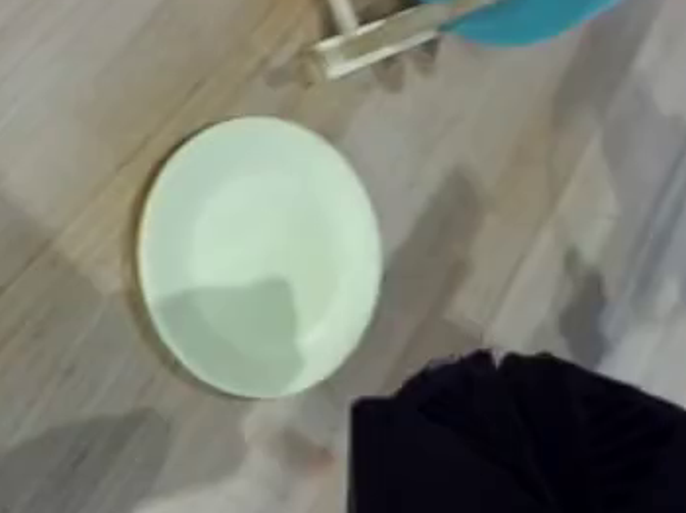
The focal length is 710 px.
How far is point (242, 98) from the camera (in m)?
0.292
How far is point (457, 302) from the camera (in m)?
0.373
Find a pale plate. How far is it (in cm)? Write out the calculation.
Location: (261, 253)
Endpoints: (258, 116), (258, 398)
Apparent span = 398 - 116 = 282 px
Physical span: about 11.5 cm
Depth = focal length * physical span / apparent span = 710 * 11.5 / 282 = 29.0 cm
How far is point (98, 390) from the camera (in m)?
0.260
